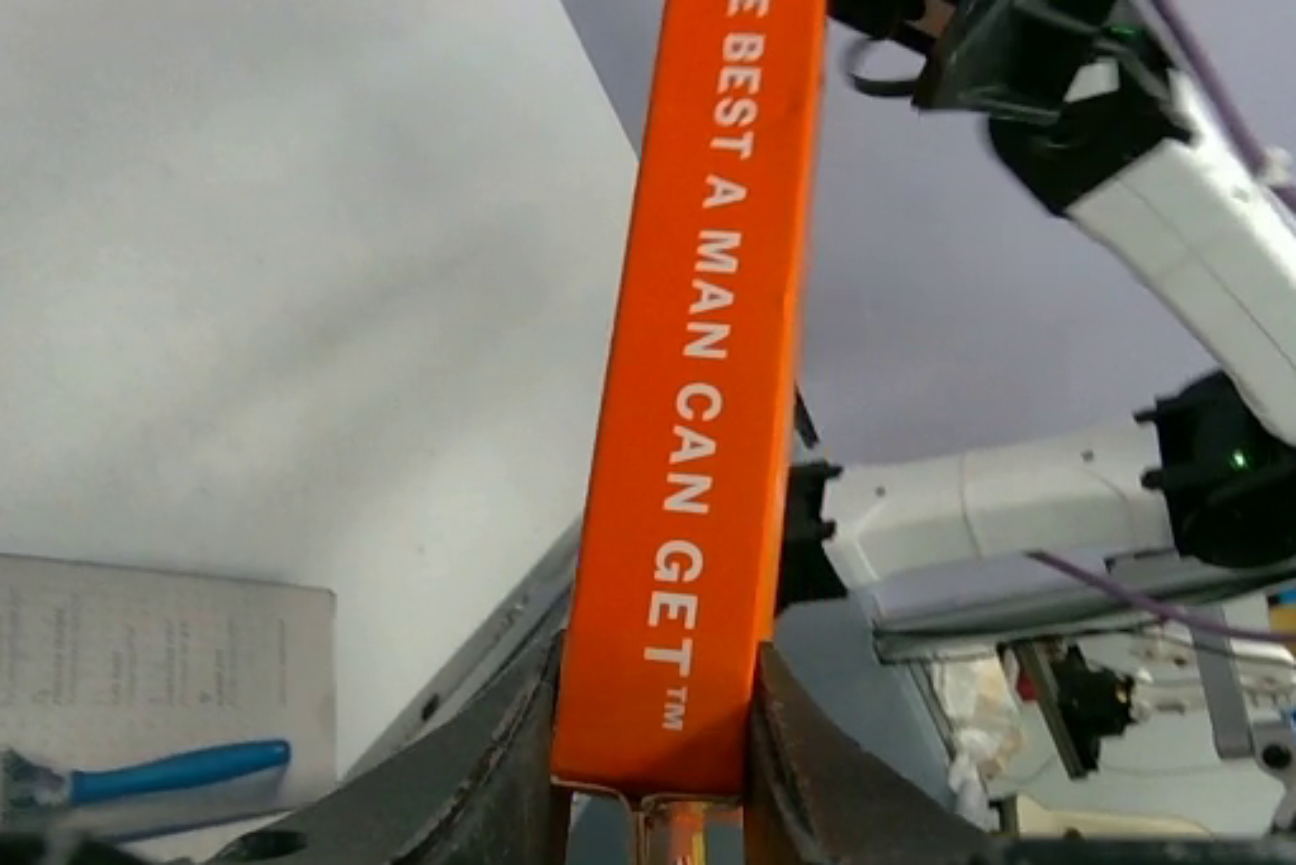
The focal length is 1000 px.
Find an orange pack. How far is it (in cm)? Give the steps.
Position in the image: (688, 475)
Edges: (613, 341), (796, 368)
Apparent span = sqrt((796 - 613)^2 + (368 - 341)^2) = 185 px
True span ≈ 2.5 cm
Distance from the camera = focal length * true span / apparent span = 1000 * 2.5 / 185 = 13.5 cm
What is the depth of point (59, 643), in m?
0.34
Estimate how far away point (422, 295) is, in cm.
58.0
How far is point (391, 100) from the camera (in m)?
0.59
